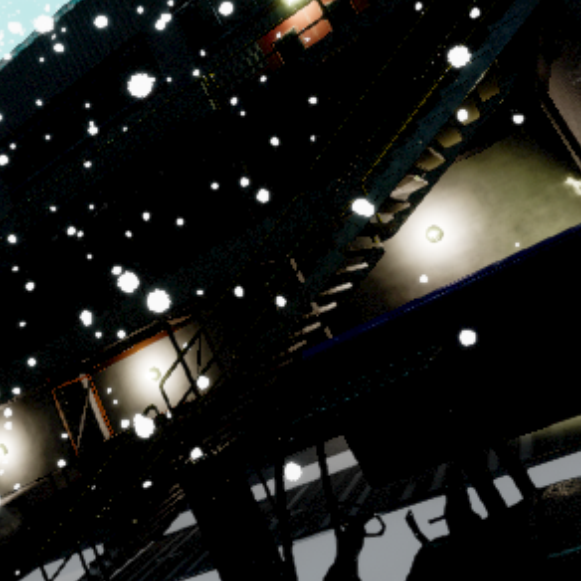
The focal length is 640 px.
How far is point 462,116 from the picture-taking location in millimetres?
6997

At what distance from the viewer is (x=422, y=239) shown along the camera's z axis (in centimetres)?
1633

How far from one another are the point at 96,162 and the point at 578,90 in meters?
13.6

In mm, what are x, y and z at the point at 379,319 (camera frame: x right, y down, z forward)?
(1099, 313, 8626)

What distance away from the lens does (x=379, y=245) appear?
11304 mm

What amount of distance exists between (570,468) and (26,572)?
15.3 meters

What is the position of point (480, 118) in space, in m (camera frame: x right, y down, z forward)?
(3.11, -2.95, 10.87)

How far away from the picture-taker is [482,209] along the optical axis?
15808mm

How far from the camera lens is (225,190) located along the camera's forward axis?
17.7 metres

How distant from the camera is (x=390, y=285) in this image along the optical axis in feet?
54.8

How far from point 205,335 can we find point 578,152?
34.5ft

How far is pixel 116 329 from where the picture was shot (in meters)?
18.0

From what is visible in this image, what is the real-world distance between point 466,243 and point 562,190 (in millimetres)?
2377

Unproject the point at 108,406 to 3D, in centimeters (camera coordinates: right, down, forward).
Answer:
(-582, 355, 1997)

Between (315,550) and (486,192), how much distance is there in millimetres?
10287

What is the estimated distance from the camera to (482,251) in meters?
15.9

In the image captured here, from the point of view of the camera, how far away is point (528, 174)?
50.5ft
